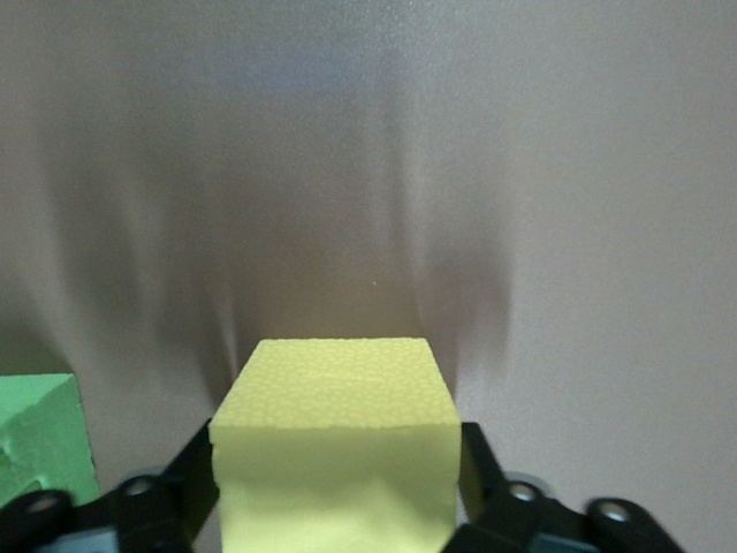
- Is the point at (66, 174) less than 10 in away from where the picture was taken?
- yes
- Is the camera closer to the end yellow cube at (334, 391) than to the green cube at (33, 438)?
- yes
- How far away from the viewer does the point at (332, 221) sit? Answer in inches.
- 5.9 in
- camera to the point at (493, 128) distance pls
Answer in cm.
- 14.6 cm
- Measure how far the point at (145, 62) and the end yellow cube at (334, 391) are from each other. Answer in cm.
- 11.6 cm
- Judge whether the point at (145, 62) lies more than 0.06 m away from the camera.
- yes
